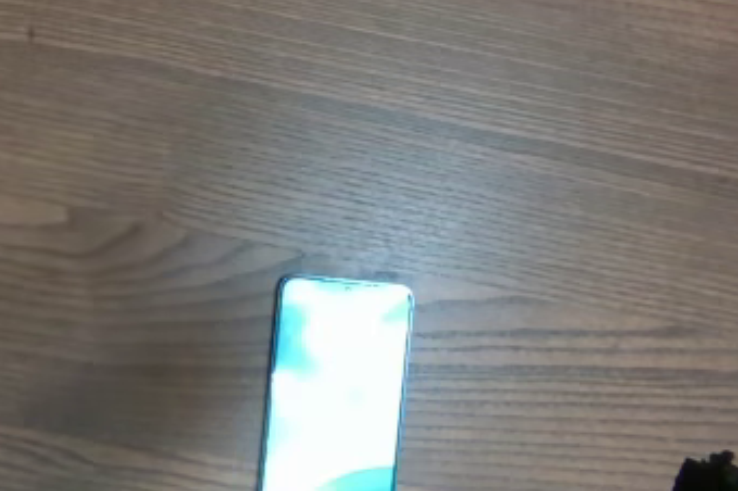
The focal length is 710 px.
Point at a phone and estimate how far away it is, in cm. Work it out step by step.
Position in the image: (341, 326)
Edge pixels: (265, 416), (399, 429)
Apparent size = √((399 − 265)² + (429 − 416)²) = 135 px
True size ≈ 7.5 cm
Distance = focal length × true size ÷ apparent size = 710 × 7.5 ÷ 135 = 39.4 cm
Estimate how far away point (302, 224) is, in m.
0.402
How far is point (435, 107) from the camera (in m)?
0.412
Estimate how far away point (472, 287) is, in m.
0.410
